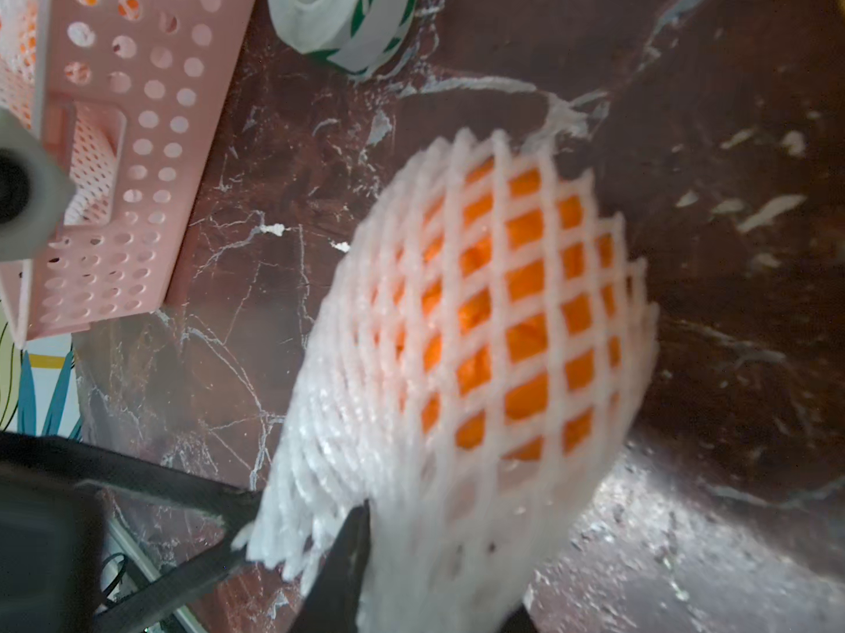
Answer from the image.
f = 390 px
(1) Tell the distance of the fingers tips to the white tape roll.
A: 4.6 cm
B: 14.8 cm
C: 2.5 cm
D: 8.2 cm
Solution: B: 14.8 cm
